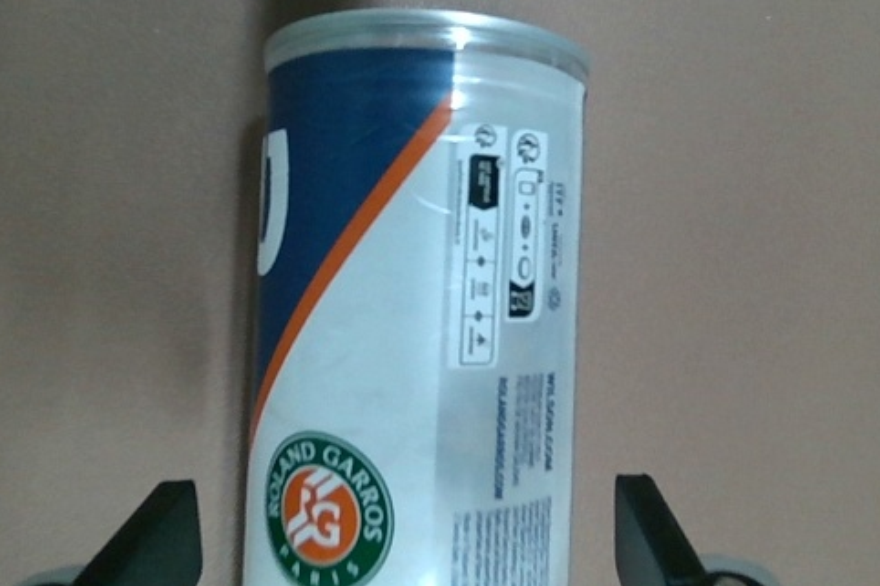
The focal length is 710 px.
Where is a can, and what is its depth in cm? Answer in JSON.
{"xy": [411, 449], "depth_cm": 13.1}
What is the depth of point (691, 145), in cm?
22.6
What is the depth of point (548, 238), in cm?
14.4
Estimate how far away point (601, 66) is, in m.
0.22
